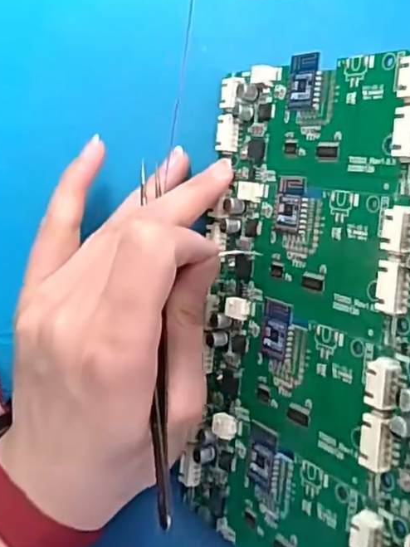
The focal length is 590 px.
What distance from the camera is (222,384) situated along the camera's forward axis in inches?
10.16

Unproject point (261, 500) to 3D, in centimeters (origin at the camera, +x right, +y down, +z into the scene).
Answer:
(2.3, 8.4, 23.9)

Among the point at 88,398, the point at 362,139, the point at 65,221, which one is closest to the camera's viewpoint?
the point at 362,139

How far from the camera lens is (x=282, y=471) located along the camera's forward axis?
0.230 m

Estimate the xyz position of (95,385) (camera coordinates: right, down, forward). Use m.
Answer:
(-0.036, 0.036, 0.212)

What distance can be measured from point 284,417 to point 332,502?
3.2 cm

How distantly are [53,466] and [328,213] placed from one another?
0.139 metres

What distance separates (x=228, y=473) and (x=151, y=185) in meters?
0.122

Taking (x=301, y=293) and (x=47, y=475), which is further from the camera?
(x=47, y=475)

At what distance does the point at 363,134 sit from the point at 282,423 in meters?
0.111

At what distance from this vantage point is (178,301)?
0.760 feet

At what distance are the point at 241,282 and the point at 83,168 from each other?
0.261ft

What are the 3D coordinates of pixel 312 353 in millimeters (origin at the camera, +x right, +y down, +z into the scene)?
(39, 28, 216)

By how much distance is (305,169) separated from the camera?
217mm

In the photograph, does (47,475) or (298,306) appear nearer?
(298,306)

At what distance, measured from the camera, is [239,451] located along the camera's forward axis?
0.251 m

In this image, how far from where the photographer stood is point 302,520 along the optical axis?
0.222 metres

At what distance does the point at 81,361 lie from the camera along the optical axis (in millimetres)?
210

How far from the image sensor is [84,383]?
0.700 ft

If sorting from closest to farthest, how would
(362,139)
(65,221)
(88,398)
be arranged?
(362,139), (88,398), (65,221)

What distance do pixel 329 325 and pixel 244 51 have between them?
0.132 metres

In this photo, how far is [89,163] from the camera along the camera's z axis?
24.4 cm
